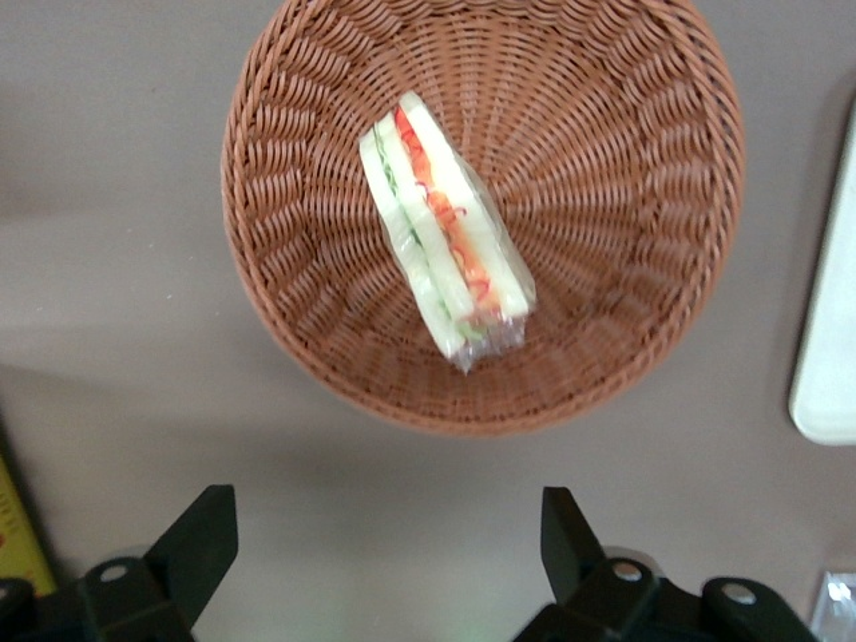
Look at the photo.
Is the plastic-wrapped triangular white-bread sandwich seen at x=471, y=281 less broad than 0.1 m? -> Yes.
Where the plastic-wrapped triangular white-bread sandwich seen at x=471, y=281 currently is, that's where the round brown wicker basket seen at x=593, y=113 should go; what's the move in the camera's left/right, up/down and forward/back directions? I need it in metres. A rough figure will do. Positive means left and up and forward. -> 0.08, -0.11, -0.06
